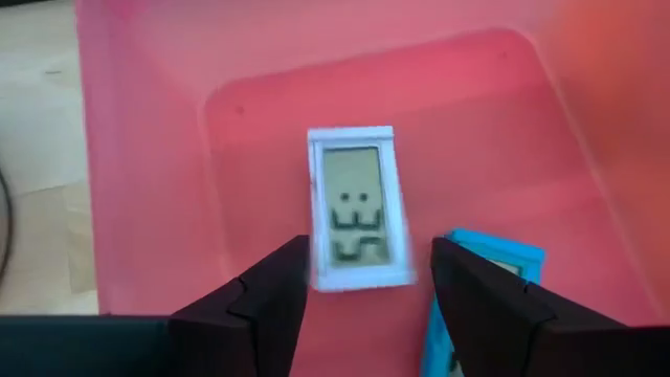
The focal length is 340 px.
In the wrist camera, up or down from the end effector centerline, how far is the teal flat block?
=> down by 0.3 inches
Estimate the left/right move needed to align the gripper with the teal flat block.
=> right by 2.2 inches
